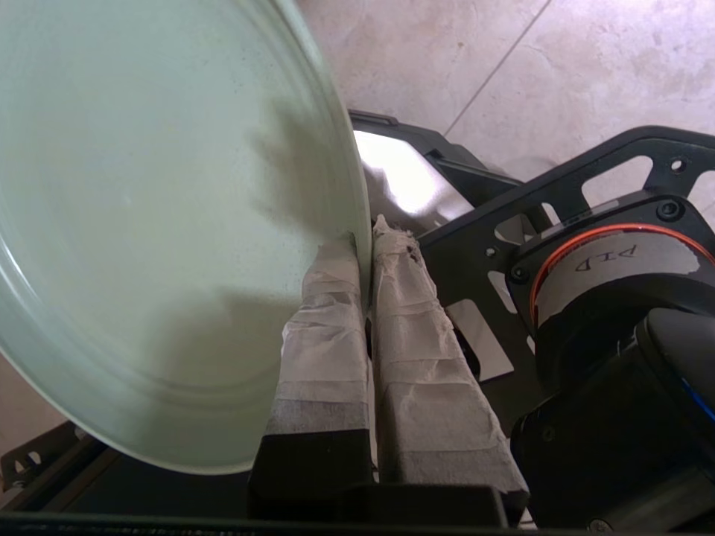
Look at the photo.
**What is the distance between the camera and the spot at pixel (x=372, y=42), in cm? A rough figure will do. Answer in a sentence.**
The z-distance from the camera to the spot at pixel (x=372, y=42) is 68cm.

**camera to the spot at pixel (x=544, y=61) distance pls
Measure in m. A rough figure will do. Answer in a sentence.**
The spot at pixel (x=544, y=61) lies at roughly 0.64m from the camera.

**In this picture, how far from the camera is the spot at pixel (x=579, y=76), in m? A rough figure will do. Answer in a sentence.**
From where the picture was taken, the spot at pixel (x=579, y=76) is about 0.63m away.

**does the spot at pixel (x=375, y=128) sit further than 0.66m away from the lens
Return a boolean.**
false

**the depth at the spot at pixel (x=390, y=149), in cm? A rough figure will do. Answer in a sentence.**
From the viewpoint of this photo, the spot at pixel (x=390, y=149) is 49cm away.

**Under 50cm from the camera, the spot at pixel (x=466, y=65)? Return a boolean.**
false

